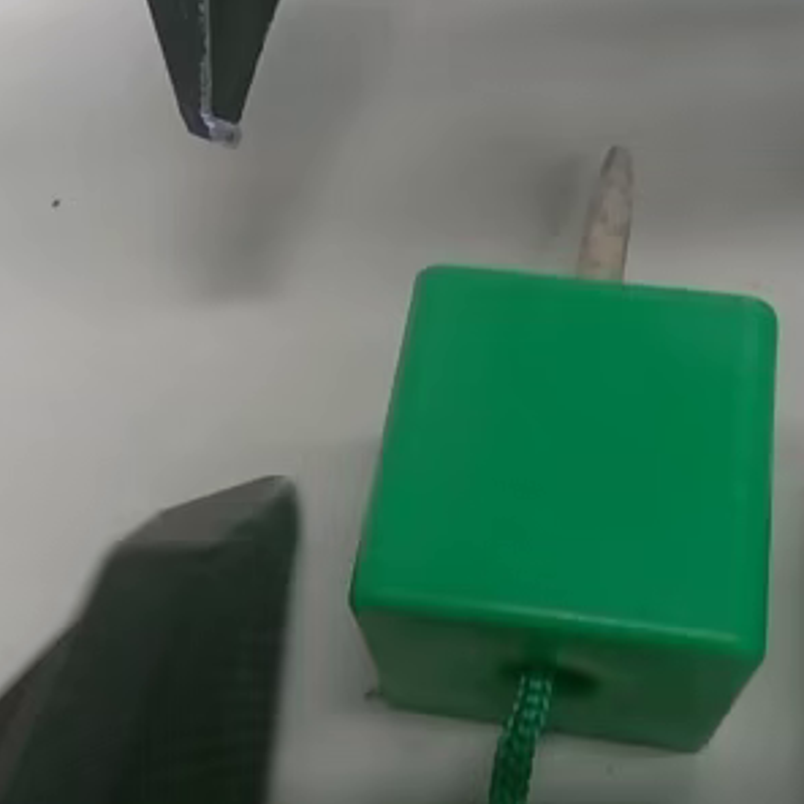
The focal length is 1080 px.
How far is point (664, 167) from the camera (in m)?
0.13
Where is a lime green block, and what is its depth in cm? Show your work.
Location: (569, 512)
Edge pixels: (380, 474), (766, 531)
Size in pixels = √((766 − 380)² + (531 − 474)²) = 390 px
Real size ≈ 2.8 cm
Depth = focal length × real size ÷ size in pixels = 1080 × 2.8 ÷ 390 = 7.8 cm
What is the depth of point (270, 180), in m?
0.13
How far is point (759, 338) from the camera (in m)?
0.08
